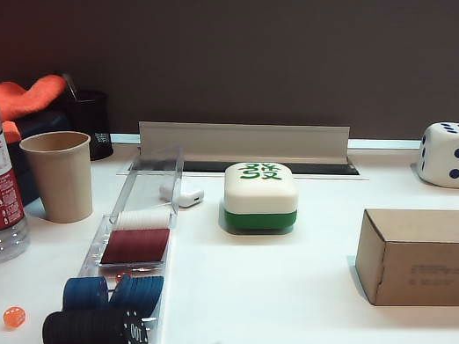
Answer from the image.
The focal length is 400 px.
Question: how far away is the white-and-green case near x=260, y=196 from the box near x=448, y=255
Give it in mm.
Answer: About 198 millimeters, straight-line.

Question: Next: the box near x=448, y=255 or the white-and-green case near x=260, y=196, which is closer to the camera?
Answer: That's the box.

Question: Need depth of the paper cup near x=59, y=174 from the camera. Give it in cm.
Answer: It's roughly 45 centimeters from the lens.

